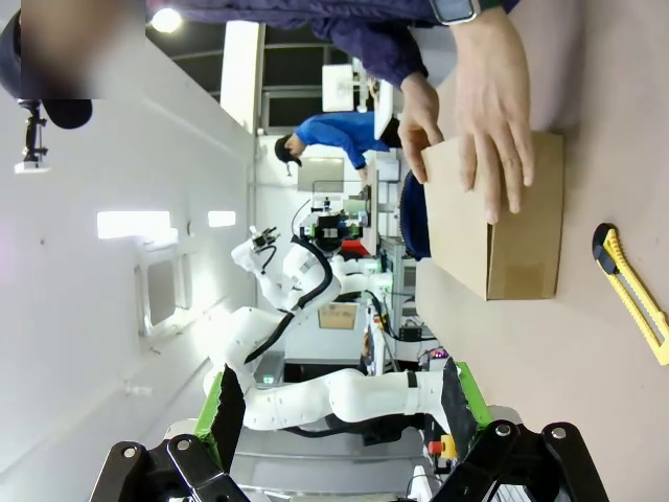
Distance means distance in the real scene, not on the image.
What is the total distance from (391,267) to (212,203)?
8.876 feet

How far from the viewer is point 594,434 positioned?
274 millimetres

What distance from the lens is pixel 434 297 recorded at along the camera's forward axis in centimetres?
93.1

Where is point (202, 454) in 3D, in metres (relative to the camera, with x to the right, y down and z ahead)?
(-0.035, 0.051, 0.087)

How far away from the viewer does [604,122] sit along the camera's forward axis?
0.27 meters

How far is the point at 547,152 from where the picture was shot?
1.142ft

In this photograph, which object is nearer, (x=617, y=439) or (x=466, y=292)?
(x=617, y=439)

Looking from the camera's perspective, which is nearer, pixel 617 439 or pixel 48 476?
pixel 617 439

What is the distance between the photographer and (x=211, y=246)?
4.26 meters

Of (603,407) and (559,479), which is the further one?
(603,407)

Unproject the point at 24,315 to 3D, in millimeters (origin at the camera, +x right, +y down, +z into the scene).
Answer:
(-1534, 276, 1416)

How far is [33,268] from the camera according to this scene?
150.3 centimetres

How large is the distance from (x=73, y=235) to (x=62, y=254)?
0.15m

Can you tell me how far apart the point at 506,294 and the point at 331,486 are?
3735mm

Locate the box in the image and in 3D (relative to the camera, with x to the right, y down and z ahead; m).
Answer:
[525, 246], at (0.202, -0.014, 0.371)

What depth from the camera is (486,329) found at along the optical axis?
1.918ft

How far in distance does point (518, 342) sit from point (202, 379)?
3891 mm

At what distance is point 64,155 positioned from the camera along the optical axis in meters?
1.70
